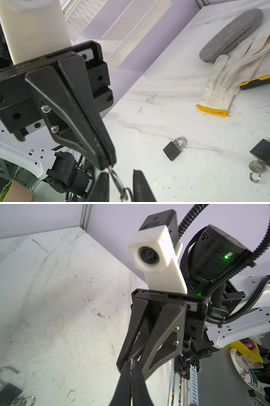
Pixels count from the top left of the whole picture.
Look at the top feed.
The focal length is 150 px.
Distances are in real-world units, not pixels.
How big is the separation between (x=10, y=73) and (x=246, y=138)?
34.6cm

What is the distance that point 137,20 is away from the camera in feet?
1.977

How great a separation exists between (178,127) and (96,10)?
449 mm

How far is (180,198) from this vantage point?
30.4 cm

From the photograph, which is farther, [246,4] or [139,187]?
[246,4]

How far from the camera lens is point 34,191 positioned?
0.771m

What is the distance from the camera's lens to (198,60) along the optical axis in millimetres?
486

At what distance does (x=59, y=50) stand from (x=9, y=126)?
73 mm

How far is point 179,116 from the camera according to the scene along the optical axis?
1.360 feet

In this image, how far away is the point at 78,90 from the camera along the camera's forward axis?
10.2cm

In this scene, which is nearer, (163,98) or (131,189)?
(131,189)

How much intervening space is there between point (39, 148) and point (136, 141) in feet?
0.894

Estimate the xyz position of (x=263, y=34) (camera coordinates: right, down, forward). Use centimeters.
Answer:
(27.7, -13.7, 35.9)

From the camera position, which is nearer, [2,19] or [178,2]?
[2,19]

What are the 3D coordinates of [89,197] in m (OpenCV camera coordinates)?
(-0.022, 0.042, 0.073)

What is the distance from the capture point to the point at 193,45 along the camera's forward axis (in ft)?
1.804

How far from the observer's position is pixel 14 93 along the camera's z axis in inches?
4.15
